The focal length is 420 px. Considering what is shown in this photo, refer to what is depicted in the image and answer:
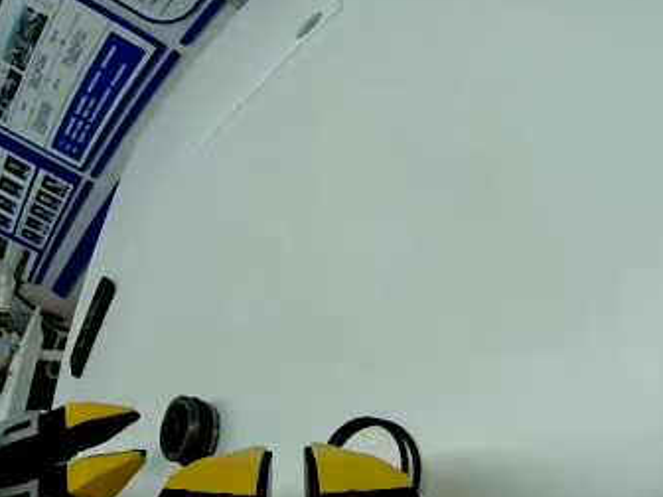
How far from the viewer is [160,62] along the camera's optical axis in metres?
1.990

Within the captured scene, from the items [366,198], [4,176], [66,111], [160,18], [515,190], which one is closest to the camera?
[515,190]

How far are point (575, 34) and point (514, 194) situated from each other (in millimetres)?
90

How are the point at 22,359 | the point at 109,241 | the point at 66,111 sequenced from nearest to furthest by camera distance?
1. the point at 109,241
2. the point at 22,359
3. the point at 66,111

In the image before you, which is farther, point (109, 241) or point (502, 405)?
point (109, 241)

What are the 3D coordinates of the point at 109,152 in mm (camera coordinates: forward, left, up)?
(2348, 1404, 621)

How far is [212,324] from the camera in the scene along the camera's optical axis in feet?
0.905

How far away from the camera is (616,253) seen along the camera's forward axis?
0.109m

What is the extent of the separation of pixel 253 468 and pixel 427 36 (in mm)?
257

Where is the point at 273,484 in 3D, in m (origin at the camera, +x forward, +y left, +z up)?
(0.168, 0.024, -0.108)

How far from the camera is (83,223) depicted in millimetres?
2722

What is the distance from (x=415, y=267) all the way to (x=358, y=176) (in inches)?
3.08

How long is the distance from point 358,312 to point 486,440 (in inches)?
3.31

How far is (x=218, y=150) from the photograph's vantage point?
1.466ft

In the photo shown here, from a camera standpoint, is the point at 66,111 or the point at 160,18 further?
the point at 66,111

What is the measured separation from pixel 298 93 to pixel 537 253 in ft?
0.903

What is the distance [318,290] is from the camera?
0.686ft

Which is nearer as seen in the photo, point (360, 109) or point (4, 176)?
point (360, 109)

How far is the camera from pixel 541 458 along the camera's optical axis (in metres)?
0.100

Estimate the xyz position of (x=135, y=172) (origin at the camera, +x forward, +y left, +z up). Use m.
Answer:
(0.832, 0.427, 0.169)

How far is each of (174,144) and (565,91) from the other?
0.624 m

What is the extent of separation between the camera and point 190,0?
5.790ft

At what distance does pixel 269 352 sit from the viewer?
0.216 metres
